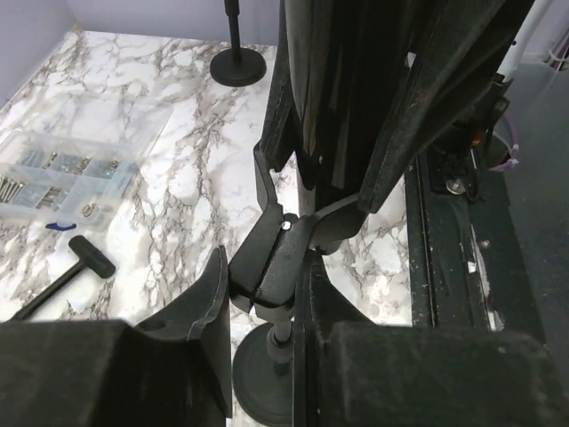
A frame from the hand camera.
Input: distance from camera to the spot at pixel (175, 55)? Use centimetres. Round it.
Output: 71 centimetres
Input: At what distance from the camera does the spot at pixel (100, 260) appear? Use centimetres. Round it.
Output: 43 centimetres
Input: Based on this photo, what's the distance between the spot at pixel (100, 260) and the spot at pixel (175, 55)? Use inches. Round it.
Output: 19 inches
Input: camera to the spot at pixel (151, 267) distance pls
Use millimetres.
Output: 452 millimetres
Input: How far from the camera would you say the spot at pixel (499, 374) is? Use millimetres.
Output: 31 millimetres
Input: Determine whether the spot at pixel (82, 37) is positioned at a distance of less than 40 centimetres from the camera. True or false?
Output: false
